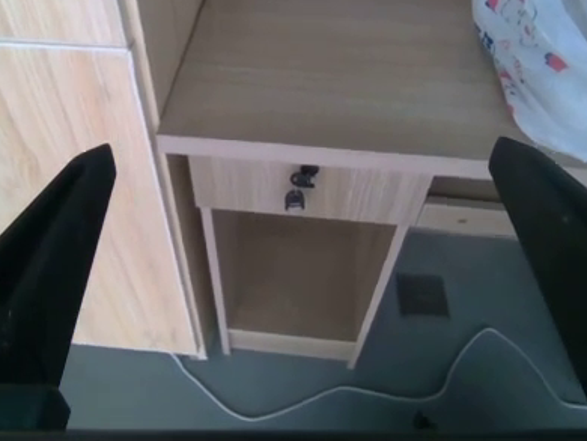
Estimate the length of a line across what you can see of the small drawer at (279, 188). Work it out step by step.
Real span ≈ 28.7 cm
Edges: (193, 182), (421, 200)
Span in the image = √((421 − 193)² + (200 − 182)²) = 229 px
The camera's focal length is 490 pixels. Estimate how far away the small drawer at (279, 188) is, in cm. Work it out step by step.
Distance = focal length × real span / span in the image = 490 × 28.7 / 229 = 61.4 cm
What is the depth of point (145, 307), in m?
0.923
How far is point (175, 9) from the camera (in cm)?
59.1
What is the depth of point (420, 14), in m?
0.706
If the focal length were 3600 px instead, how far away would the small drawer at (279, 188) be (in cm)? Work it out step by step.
Distance = focal length × real span / span in the image = 3600 × 28.7 / 229 = 451.2 cm
